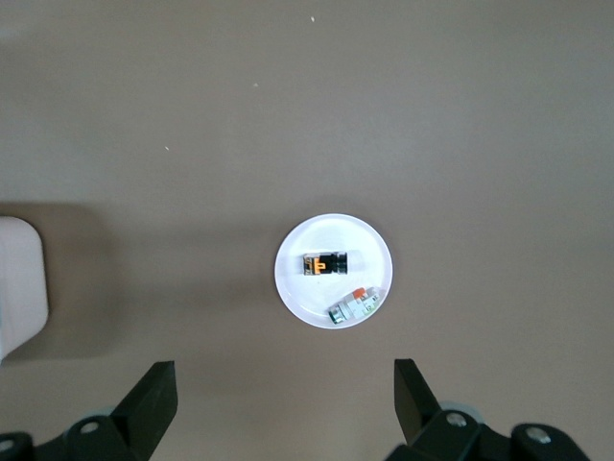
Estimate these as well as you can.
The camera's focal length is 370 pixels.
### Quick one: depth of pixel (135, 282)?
~59.9 cm

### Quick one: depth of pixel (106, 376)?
~61.8 cm

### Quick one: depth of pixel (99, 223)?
~58.6 cm

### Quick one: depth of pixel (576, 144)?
~58.0 cm

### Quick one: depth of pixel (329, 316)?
~60.3 cm

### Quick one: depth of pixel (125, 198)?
~58.2 cm

